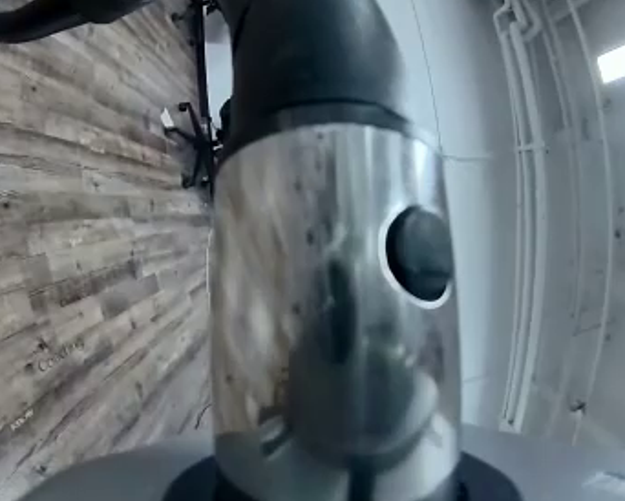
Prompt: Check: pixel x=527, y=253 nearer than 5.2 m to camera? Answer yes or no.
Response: Yes.

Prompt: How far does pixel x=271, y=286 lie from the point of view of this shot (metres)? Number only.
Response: 0.063

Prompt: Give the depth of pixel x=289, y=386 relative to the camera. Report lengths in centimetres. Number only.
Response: 5.7

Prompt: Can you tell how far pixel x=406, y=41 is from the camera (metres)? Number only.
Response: 2.267

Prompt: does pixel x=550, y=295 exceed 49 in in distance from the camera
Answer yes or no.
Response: Yes.

